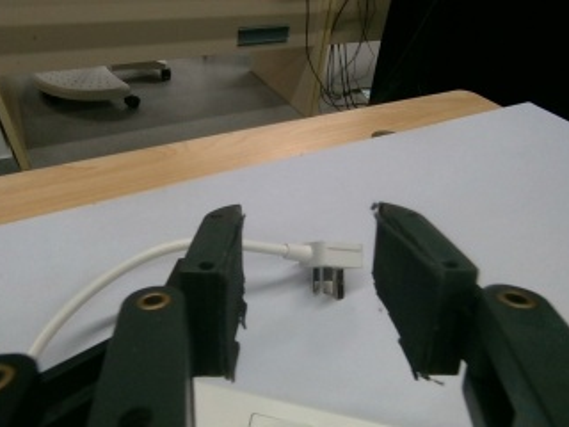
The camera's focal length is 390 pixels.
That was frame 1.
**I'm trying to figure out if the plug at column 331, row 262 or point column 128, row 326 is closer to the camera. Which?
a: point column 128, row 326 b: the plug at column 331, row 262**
a

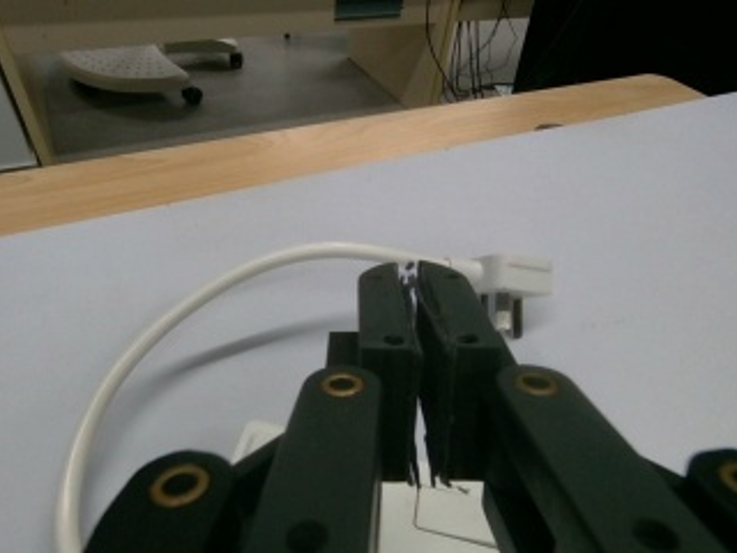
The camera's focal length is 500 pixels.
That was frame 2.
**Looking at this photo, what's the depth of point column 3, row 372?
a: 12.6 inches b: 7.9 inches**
b

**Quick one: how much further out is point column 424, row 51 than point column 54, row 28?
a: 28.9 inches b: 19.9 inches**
b

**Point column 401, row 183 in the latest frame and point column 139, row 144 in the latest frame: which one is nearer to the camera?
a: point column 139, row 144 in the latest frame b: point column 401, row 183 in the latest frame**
b

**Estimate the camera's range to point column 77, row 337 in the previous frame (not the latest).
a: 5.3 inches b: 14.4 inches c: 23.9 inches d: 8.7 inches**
d

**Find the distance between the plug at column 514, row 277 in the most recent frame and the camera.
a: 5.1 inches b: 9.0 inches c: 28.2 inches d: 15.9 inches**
b

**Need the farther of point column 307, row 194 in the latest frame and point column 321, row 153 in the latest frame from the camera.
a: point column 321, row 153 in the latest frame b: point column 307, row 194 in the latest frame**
a

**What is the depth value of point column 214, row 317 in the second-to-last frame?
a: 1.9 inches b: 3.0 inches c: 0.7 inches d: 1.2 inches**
b

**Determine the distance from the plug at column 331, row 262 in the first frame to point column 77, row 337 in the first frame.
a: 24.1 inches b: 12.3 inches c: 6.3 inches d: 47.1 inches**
c

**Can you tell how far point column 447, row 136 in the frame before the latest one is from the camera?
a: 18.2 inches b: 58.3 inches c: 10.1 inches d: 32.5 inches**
a

